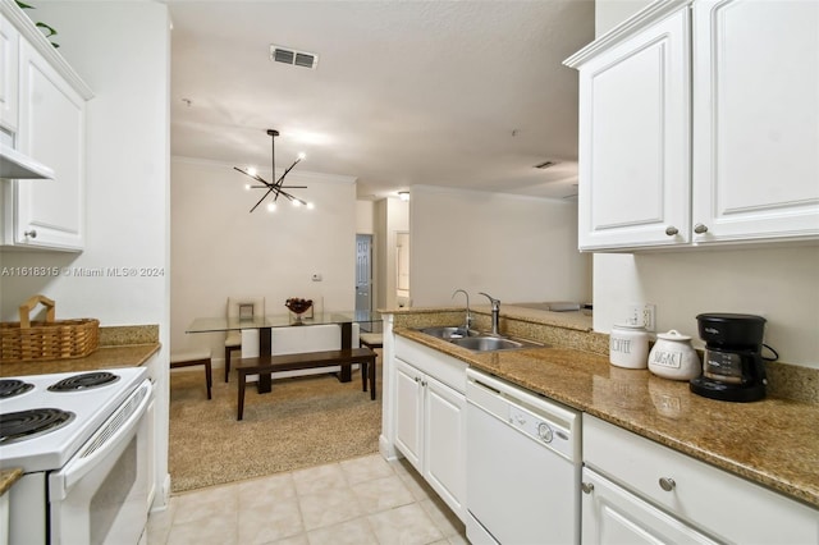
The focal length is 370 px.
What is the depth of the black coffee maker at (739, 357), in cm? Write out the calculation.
Edges: (734, 313), (734, 402)
Physical size ≈ 27.8 cm
Apparent size = 402 - 313 = 89 px
Distance = focal length · physical size / apparent size = 370 · 27.8 / 89 = 115.6 cm
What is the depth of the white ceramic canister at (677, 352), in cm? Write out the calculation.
Edges: (647, 360), (700, 360)
Physical size ≈ 19.0 cm
Apparent size = 700 - 647 = 53 px
Distance = focal length · physical size / apparent size = 370 · 19.0 / 53 = 132.6 cm
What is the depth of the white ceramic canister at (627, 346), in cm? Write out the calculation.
Edges: (629, 324), (629, 369)
Physical size ≈ 18.4 cm
Apparent size = 369 - 324 = 45 px
Distance = focal length · physical size / apparent size = 370 · 18.4 / 45 = 151.3 cm
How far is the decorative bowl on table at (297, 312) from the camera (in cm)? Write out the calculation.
Edges: (284, 305), (313, 305)
Physical size ≈ 30.5 cm
Apparent size = 313 - 284 = 29 px
Distance = focal length · physical size / apparent size = 370 · 30.5 / 29 = 389.1 cm
